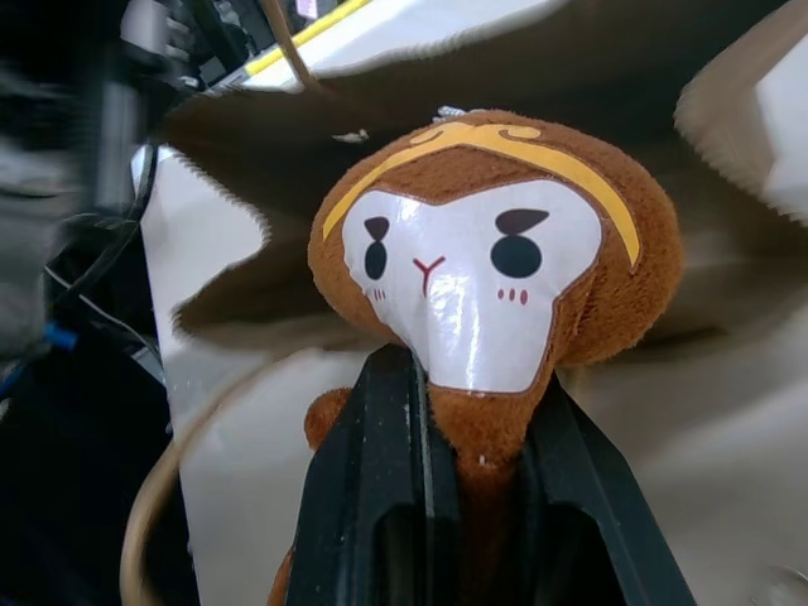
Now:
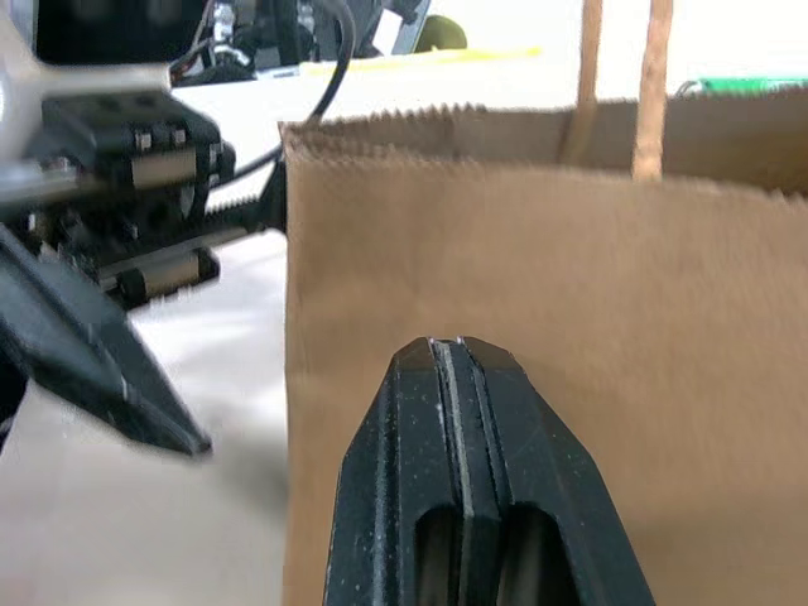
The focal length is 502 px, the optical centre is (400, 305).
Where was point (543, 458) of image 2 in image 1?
on the gripper
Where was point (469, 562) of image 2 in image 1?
on the gripper
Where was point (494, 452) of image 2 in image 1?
on the gripper
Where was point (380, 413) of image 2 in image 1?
on the gripper
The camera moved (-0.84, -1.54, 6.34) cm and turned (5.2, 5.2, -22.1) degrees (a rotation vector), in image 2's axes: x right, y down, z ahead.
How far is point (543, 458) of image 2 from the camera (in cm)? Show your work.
Same point in image 1: it moves with the camera, so can't triangulate
Estimated depth ≈ 6.2 cm
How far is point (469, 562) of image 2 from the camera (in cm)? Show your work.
Same point in image 1: it moves with the camera, so can't triangulate
Estimated depth ≈ 5.8 cm
